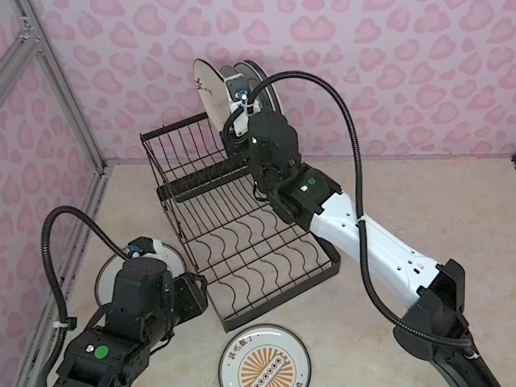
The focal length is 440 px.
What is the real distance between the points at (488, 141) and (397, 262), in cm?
80.6
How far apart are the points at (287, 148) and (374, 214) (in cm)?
56.6
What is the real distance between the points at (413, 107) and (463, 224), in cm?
32.2
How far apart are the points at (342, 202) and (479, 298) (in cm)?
53.0
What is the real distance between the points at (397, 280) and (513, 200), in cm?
72.6
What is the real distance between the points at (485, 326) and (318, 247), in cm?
39.0
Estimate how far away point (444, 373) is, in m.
0.629
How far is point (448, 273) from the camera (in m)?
0.581
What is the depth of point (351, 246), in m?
0.614
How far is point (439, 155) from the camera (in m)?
1.258
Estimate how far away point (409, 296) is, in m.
0.572
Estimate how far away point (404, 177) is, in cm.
120.5
